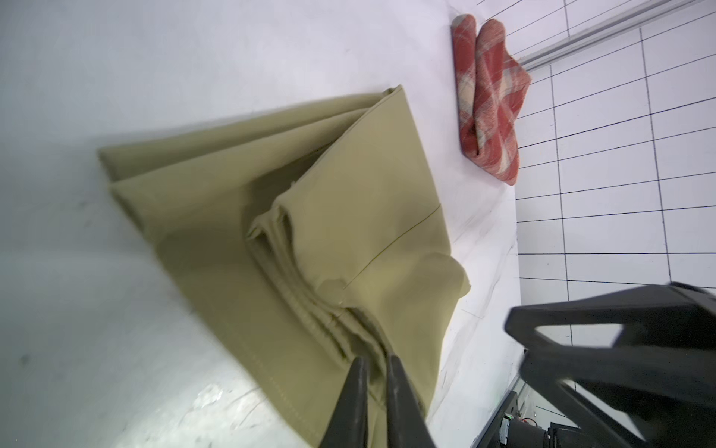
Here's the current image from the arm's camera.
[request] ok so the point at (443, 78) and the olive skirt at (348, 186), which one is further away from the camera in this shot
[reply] point at (443, 78)
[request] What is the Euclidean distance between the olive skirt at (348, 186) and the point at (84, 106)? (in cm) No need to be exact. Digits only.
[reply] 11
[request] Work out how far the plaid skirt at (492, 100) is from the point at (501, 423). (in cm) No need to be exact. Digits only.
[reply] 49
